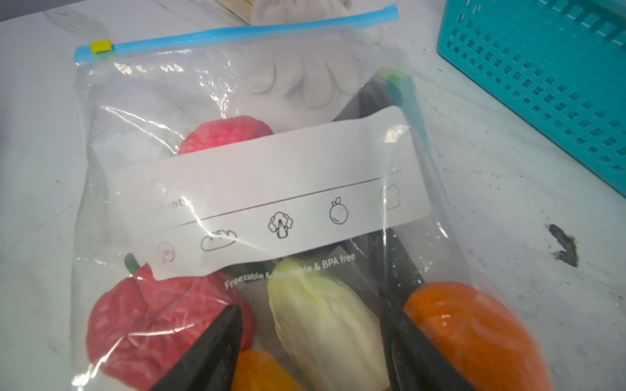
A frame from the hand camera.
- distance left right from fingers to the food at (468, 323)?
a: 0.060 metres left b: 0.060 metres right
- b
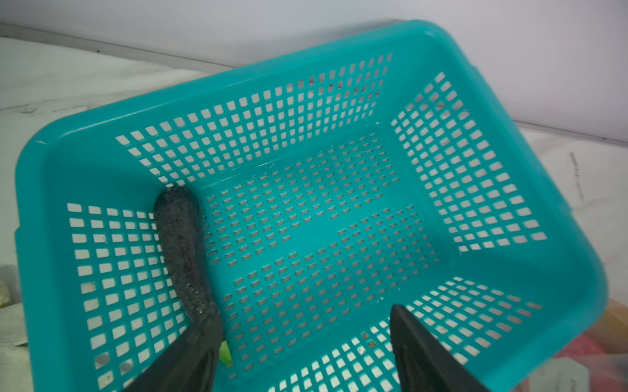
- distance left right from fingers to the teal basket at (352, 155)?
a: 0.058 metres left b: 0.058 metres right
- b
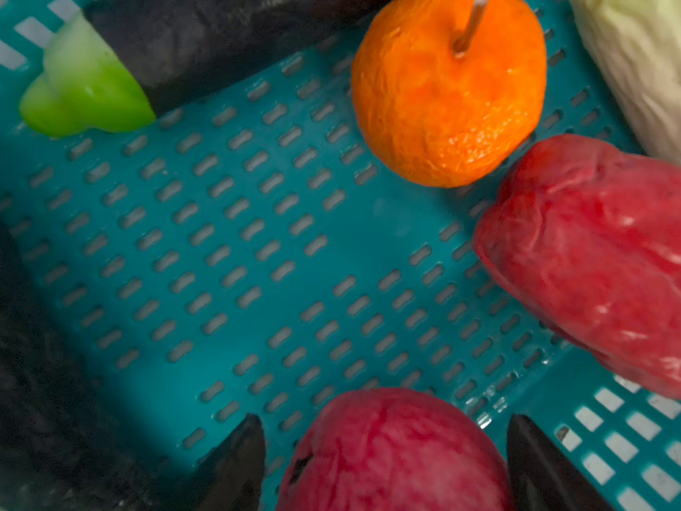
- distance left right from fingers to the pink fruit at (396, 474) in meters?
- 0.002 metres right
